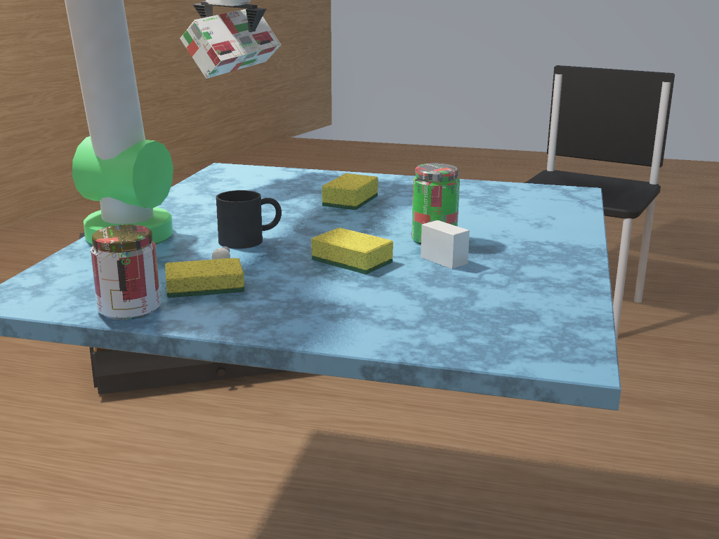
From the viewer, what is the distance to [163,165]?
1.39 meters

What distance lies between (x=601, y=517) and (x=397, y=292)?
3.499 feet

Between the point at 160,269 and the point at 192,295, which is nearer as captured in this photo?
the point at 192,295

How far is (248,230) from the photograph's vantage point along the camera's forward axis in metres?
1.37

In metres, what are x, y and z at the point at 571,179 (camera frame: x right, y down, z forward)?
(0.778, -0.330, 3.078)

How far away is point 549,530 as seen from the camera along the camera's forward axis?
6.279 feet

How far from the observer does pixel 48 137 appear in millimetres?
4136

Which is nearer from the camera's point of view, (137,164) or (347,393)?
(137,164)

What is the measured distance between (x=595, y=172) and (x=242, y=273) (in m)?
4.25

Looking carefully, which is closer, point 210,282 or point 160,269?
point 210,282

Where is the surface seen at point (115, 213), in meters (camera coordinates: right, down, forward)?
(-0.398, -0.092, 1.372)

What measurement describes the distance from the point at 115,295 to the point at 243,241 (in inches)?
12.66

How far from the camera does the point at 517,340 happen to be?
1.05m

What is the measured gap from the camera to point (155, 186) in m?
1.38

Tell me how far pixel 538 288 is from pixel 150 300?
545mm

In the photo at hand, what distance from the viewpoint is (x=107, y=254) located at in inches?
42.08

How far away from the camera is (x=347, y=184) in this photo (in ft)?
5.27

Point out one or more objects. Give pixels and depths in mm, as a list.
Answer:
- sponge [352, 250]: 1266 mm
